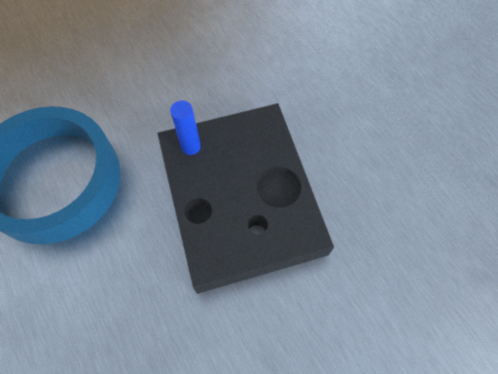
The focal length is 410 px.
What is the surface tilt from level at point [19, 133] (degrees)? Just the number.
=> 90
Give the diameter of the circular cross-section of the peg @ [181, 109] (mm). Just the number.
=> 13
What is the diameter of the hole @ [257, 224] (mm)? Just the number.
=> 13
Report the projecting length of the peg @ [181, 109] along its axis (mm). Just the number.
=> 43
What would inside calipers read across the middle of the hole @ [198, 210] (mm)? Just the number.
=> 18
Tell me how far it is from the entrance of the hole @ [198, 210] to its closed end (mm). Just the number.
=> 12
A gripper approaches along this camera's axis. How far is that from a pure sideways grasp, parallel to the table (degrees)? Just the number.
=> 66
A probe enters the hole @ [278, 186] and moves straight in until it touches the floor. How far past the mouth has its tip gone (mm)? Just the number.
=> 7
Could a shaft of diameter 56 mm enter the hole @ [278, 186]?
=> No
